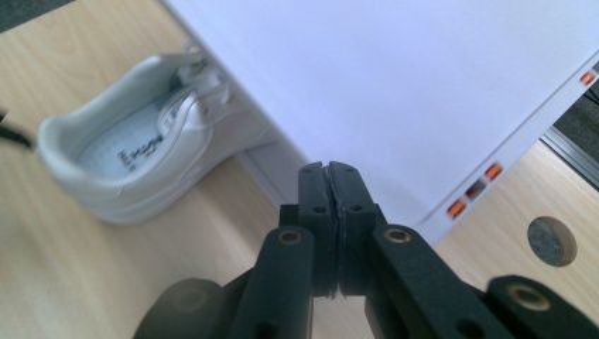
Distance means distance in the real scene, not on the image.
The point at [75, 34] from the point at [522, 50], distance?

16.8 inches

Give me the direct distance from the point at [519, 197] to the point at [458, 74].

9.1 inches

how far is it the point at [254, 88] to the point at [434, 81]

3.7 inches

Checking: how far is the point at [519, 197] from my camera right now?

12.6 inches

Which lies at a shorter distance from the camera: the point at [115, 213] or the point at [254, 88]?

the point at [254, 88]

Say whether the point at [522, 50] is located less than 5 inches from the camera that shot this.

no

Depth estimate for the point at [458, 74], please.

6.4 inches

